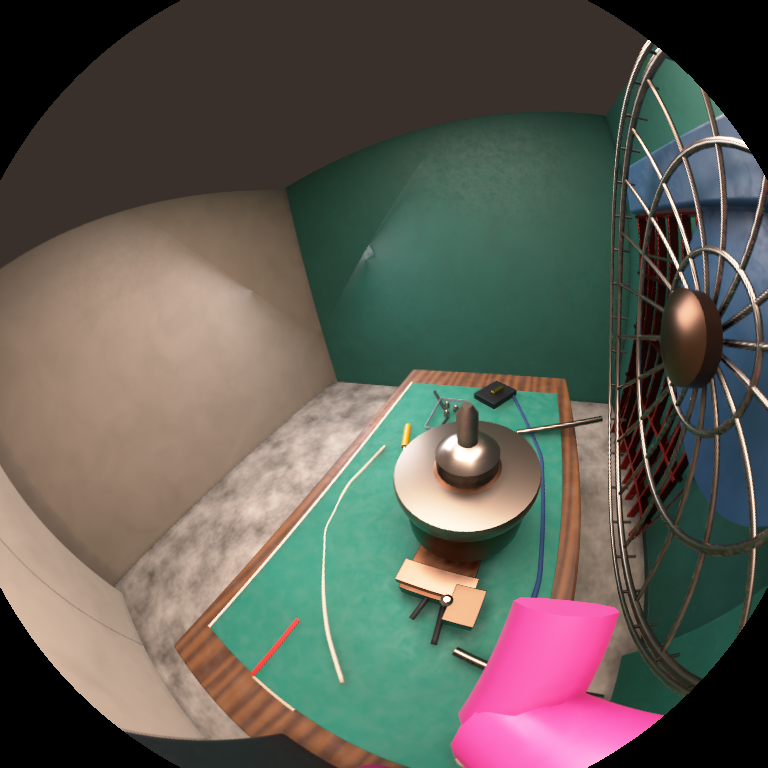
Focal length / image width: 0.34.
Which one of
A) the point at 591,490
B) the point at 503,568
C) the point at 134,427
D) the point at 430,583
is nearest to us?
the point at 430,583

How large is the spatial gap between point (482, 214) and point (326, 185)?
152.6 centimetres

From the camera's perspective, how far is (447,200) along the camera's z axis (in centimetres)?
168.2

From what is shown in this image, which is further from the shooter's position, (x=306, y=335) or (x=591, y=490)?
(x=306, y=335)

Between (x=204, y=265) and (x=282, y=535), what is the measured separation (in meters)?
2.181

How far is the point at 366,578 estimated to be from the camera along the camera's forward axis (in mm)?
545

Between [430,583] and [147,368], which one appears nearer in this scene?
[430,583]

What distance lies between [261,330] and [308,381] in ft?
2.844

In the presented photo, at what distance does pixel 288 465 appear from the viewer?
2.083 metres

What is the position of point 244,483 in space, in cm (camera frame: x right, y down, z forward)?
(-121.4, 86.6, 194.4)

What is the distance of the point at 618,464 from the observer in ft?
1.727

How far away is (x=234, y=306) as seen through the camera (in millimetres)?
2057

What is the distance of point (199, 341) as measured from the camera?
1.798m

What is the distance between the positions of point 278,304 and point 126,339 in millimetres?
1573

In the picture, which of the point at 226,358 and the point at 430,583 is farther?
the point at 226,358

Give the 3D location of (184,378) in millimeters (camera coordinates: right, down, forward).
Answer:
(-1625, -45, 1703)

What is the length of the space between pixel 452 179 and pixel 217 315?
2258mm

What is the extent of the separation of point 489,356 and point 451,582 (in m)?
2.068

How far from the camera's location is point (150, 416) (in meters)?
1.441

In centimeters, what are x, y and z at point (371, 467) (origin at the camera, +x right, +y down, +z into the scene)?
(-4.5, 30.3, 91.7)

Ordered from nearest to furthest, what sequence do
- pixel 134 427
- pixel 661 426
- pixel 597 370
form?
1. pixel 661 426
2. pixel 134 427
3. pixel 597 370

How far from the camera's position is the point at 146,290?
1.311m

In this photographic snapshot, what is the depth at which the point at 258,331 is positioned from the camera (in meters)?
2.328
